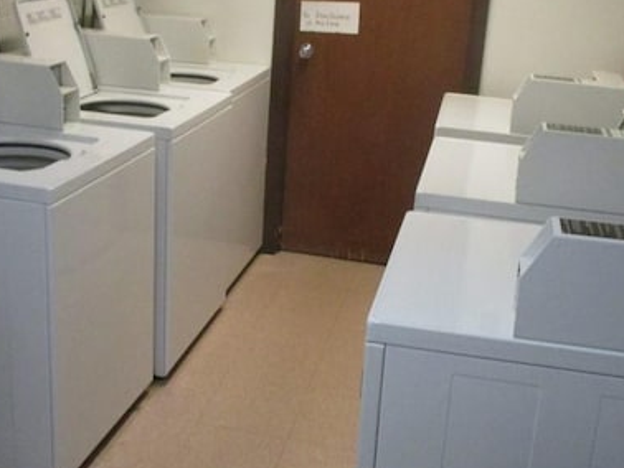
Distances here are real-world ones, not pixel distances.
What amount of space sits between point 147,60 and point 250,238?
3.47ft

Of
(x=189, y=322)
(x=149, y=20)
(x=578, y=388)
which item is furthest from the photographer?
(x=149, y=20)

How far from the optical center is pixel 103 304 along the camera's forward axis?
240 centimetres

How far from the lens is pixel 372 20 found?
3657mm

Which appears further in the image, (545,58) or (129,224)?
(545,58)

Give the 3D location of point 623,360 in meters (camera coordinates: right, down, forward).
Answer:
(0.53, 0.21, 1.44)

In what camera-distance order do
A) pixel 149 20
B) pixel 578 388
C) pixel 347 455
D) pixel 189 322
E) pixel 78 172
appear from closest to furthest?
1. pixel 578 388
2. pixel 78 172
3. pixel 347 455
4. pixel 189 322
5. pixel 149 20

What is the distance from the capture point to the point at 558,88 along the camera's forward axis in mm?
2753

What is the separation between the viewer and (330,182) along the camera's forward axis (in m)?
3.95

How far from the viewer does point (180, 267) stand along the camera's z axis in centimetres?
290

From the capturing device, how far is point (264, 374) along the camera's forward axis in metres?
3.02

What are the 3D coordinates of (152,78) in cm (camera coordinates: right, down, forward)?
(-61, -59, 311)

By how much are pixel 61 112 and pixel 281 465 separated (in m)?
1.27

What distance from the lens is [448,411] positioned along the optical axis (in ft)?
4.92

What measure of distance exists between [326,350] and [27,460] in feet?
4.12

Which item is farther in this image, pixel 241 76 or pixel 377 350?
pixel 241 76

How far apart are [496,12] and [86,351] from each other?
7.36ft

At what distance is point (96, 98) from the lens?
10.0 feet

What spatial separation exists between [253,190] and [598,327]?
2460mm

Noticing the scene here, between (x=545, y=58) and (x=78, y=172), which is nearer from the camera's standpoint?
(x=78, y=172)

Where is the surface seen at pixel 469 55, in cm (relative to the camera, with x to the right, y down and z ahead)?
(69, -78, 359)

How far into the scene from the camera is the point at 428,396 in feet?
4.92

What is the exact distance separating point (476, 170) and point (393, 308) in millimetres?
986
